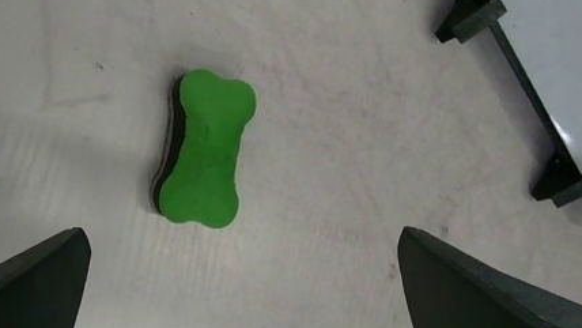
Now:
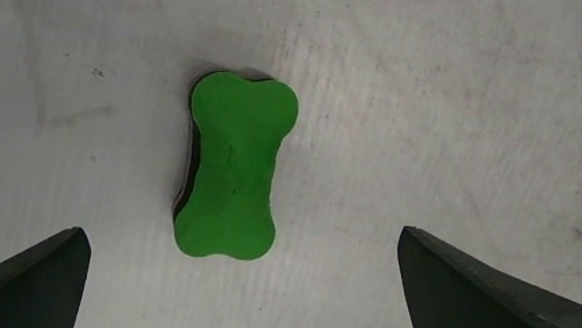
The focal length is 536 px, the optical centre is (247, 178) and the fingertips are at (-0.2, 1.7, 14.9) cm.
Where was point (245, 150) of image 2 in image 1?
[218, 131]
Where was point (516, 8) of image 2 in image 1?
[389, 56]
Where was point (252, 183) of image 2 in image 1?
[222, 159]
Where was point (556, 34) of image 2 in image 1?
[415, 77]
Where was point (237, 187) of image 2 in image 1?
[211, 161]
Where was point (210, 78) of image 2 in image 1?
[194, 71]
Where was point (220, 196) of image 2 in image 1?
[198, 168]
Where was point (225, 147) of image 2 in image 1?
[203, 127]
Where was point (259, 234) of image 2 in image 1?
[226, 204]
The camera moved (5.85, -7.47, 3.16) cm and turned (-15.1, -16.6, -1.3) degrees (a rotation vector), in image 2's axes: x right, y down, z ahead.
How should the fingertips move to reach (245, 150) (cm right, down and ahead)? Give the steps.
Same point in image 1: (218, 131)
Lens distortion: small
With the camera's turn undone = (218, 131) rotated by (15.1, 16.6, 1.3) degrees = (383, -22)
Disparity in y = -22 - 150 = -172 px
Pixels from centre = -22 - 178 = -200 px
Depth = (focal length * move down - pixels from centre * move ahead) / disparity = (536 * (-7.47) - (-200) * 3.16) / (-172) = (-4003.92 - (-632)) / (-172) = -3371.92 / (-172) = 19.6 cm
Right of the camera = (x - centre x) * depth / focal length = (245 - 247) * 19.6 / 536 = -0.1 cm
Down from the camera = (y - centre y) * depth / focal length = (150 - 178) * 19.6 / 536 = -1.0 cm
Offset = (right, down, depth) - fingertips = (-0.1, -1.0, 19.6) - (-0.2, 1.7, 14.9) = (0.1, -2.7, 4.7) cm
Would closing now pinch that exact spot? no
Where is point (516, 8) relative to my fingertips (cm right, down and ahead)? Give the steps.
Same point in image 1: (389, 56)
Lens distortion: small
With the camera's turn undone = (389, 56) rotated by (15.1, 16.6, 1.3) degrees = (610, -132)
Disparity in y = -132 - 8 = -140 px
Pixels from centre = -132 - 178 = -310 px
Depth = (focal length * move down - pixels from centre * move ahead) / disparity = (536 * (-7.47) - (-310) * 3.16) / (-140) = (-4003.92 - (-979.6)) / (-140) = -3024.32 / (-140) = 21.6 cm
Right of the camera ~ 11.0 cm
Down from the camera ~ -6.9 cm
Offset = (right, down, depth) - fingertips = (11.0, -6.9, 21.6) - (-0.2, 1.7, 14.9) = (11.2, -8.6, 6.7) cm
Would closing now pinch that exact spot? no
